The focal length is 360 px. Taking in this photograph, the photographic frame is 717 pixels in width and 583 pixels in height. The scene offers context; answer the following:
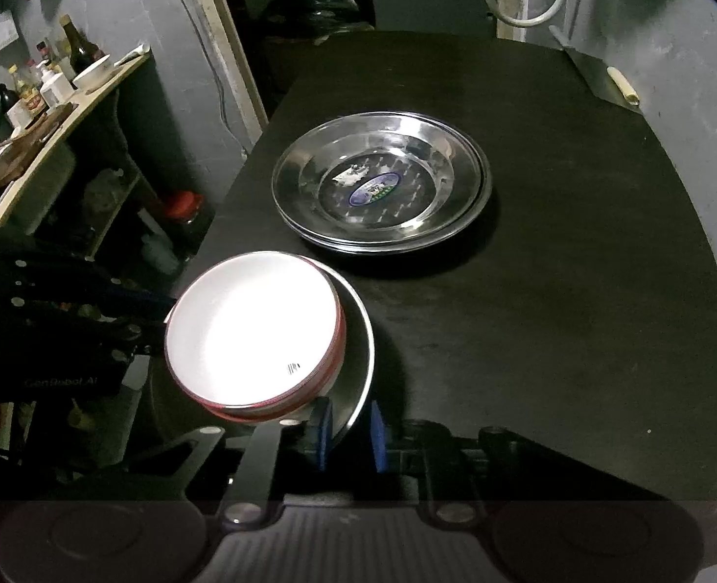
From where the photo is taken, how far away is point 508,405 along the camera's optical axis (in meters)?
0.19

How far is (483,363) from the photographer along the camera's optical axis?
0.688ft

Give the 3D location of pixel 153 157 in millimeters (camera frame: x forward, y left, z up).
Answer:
(1111, 741, 502)

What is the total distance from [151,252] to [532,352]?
4.183 ft

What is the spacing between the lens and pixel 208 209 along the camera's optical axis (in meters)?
1.27

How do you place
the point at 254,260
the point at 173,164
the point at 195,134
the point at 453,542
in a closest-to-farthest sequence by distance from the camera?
the point at 453,542
the point at 254,260
the point at 195,134
the point at 173,164

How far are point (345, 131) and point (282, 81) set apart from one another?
1741 mm

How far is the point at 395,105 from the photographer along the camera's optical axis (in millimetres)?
366

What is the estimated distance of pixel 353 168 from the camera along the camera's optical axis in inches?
11.71

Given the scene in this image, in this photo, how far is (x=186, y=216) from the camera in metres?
1.16

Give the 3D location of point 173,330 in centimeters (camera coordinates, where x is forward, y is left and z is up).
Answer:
(15.4, 8.7, -1.7)

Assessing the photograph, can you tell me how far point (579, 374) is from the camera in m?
0.20

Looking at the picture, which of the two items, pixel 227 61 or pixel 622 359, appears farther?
pixel 227 61

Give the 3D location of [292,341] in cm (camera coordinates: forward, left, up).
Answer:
(15.3, 2.8, -2.1)

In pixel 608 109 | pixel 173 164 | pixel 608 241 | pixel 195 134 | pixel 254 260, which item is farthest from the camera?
pixel 173 164

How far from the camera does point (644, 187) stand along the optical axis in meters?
0.27

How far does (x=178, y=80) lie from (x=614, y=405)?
1.19 meters

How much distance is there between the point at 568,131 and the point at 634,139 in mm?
101

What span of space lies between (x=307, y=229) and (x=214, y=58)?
90.6 cm

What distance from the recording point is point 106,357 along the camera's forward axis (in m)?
0.12

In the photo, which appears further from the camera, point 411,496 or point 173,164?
point 173,164

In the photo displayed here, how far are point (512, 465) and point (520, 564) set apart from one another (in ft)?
0.10

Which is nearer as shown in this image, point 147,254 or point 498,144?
point 498,144
